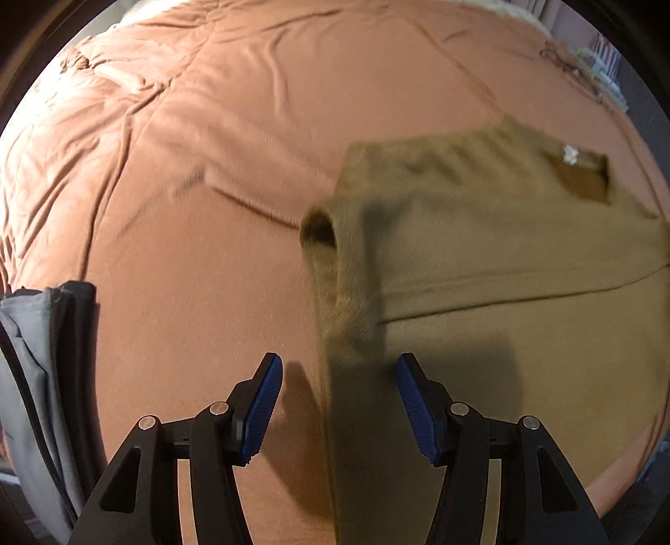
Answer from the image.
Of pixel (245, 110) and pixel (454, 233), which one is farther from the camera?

pixel (245, 110)

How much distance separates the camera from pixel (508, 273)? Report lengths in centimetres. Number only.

12.7

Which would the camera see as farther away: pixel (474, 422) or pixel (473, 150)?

pixel (473, 150)

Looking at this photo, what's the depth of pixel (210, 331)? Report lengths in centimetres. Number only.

13.3

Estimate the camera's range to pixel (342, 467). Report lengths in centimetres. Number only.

10.7

